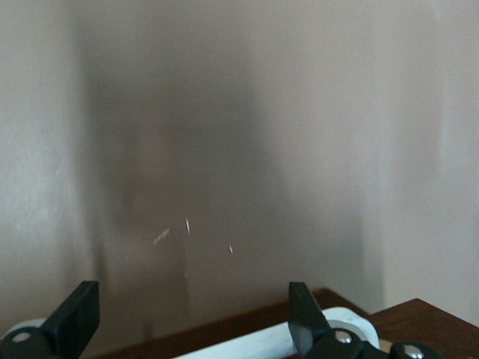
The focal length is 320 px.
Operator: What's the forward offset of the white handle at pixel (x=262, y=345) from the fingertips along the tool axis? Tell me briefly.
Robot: 20 mm.
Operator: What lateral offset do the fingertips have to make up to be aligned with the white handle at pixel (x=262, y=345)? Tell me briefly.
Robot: Maybe 38 mm right.
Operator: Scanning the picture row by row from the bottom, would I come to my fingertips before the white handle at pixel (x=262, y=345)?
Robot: No.
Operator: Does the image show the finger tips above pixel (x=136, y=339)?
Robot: Yes.
